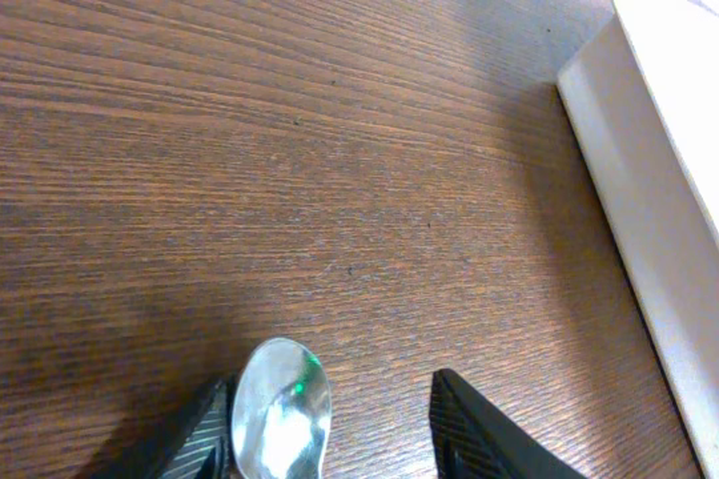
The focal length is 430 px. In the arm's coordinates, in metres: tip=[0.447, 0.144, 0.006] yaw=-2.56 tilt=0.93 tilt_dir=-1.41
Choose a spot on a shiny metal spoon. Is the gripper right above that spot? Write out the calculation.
Shiny metal spoon: at (284, 407)
Spot straight below the gripper: (332, 393)
Gap right in the picture ≈ -0.012 m
Gap up in the picture ≈ -0.003 m
Picture right, in the arm's axes = (cos(yaw), sin(yaw)) = (cos(-2.56), sin(-2.56)) = (-0.836, -0.549)
Picture up, in the arm's axes = (-sin(yaw), cos(yaw)) = (0.549, -0.836)
Move = gap right · picture right + gap up · picture up = -0.012 · (-0.836, -0.549) + (-0.003) · (0.549, -0.836) = (0.008, 0.009) m
Goal = tip + move = (0.447, 0.144) + (0.008, 0.009) = (0.455, 0.153) m
Length of the move = √(0.008² + 0.009²) = 0.012 m
Lined up (within 0.02 m)? 0.012 < 0.02, so yes
